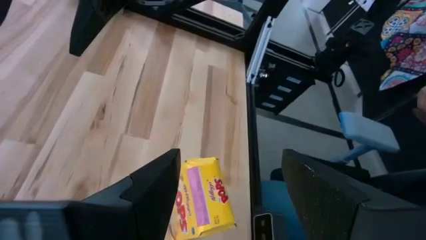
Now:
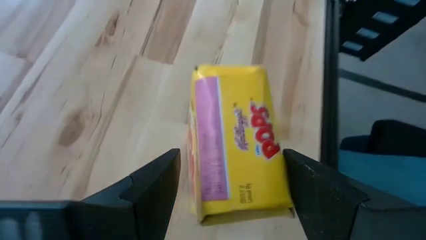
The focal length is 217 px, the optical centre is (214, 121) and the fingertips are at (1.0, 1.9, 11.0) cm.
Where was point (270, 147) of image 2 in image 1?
[224, 197]
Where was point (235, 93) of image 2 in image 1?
[207, 174]
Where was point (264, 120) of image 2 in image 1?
[220, 185]
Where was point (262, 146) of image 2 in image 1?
[221, 198]
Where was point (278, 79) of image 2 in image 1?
[220, 144]
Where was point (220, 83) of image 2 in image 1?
[200, 170]
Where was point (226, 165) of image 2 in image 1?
[207, 208]
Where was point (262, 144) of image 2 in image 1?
[221, 197]
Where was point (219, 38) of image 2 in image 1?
[179, 117]
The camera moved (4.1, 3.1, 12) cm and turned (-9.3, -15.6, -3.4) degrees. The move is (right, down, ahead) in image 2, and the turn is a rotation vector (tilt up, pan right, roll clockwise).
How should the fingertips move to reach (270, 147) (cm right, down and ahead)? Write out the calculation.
In image 1: (224, 197)
Lens distortion: small
With the camera's turn undone = (224, 197) rotated by (9.3, 15.6, 3.4) degrees = (280, 164)
Parallax in y = 164 - 147 = 17 px
Pixels from centre = 164 - 121 = 43 px
Depth = (focal length * move down - pixels from centre * move ahead) / parallax = (217 * 3.1 - 43 * 12) / 17 = (672.7 - 516) / 17 = 156.7 / 17 = 9.2 cm
Right of the camera = (x - centre x) * depth / focal length = (270 - 214) * 9.2 / 217 = 2.4 cm
Down from the camera = (y - centre y) * depth / focal length = (147 - 121) * 9.2 / 217 = 1.1 cm
Offset = (right, down, depth) - fingertips = (2.4, 1.1, 9.2) - (1.0, 1.9, 11.0) = (1.4, -0.8, -1.8) cm
Would the fingertips close on that exact spot? maybe
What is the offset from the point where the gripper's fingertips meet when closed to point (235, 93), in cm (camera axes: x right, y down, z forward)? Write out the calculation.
In image 1: (207, 174)
Lens distortion: small
With the camera's turn undone = (207, 174) rotated by (9.3, 15.6, 3.4) degrees = (264, 140)
Parallax in y = 140 - 93 = 47 px
Pixels from centre = 140 - 121 = 19 px
Depth = (focal length * move down - pixels from centre * move ahead) / parallax = (217 * 3.1 - 19 * 12) / 47 = (672.7 - 228) / 47 = 444.7 / 47 = 9.5 cm
Right of the camera = (x - centre x) * depth / focal length = (235 - 214) * 9.5 / 217 = 0.9 cm
Down from the camera = (y - centre y) * depth / focal length = (93 - 121) * 9.5 / 217 = -1.2 cm
Offset = (right, down, depth) - fingertips = (0.9, -1.2, 9.5) - (1.0, 1.9, 11.0) = (-0.1, -3.1, -1.5) cm
Would the fingertips close on that exact spot? no
